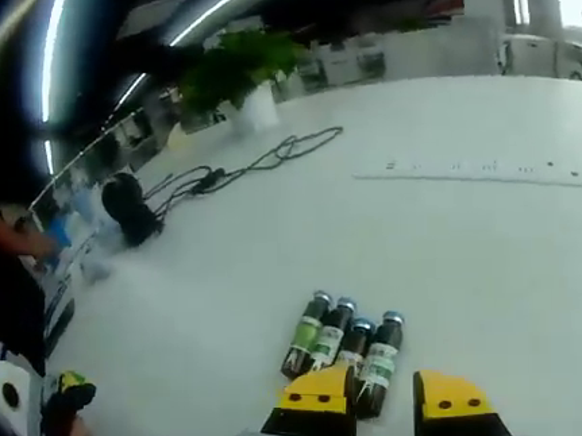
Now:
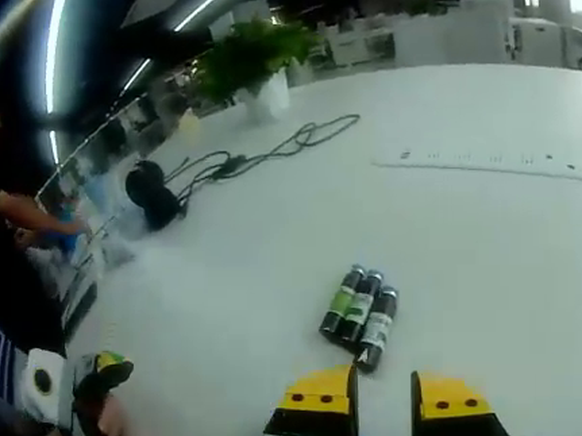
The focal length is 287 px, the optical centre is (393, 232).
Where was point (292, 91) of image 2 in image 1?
[279, 106]
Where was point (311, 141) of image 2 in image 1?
[291, 154]
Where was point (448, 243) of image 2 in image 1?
[436, 263]
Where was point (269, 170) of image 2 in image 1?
[249, 184]
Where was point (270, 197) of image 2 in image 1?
[245, 213]
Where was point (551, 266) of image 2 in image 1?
[558, 287]
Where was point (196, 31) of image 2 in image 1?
[190, 47]
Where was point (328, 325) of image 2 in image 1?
[292, 361]
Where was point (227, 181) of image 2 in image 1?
[206, 196]
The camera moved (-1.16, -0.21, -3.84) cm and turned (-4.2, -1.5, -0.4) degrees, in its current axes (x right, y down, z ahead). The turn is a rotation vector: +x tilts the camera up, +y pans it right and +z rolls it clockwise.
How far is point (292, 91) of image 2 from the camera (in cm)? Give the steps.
Match in image 1: (279, 106)
Lens distortion: too large to triangulate
Depth ≈ 96.4 cm
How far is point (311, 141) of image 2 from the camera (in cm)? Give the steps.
Match in image 1: (291, 154)
Lens distortion: too large to triangulate
Depth ≈ 51.7 cm
